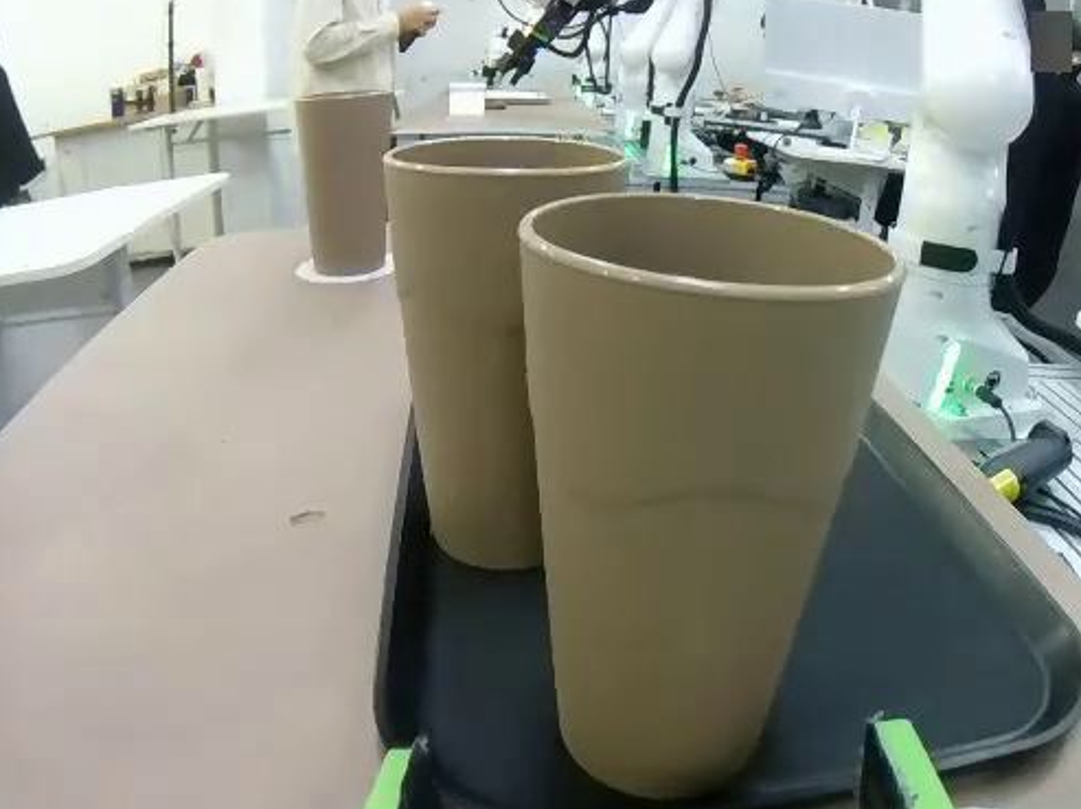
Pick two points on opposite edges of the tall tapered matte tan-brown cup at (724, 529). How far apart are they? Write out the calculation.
Physical span ≈ 16.5 cm
Opposite edges: (707, 200), (738, 769)
Span in the image = √((738 − 707)² + (769 − 200)²) = 570 px
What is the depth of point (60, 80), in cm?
314.7
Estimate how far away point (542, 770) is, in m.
0.232
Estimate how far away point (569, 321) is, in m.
0.148
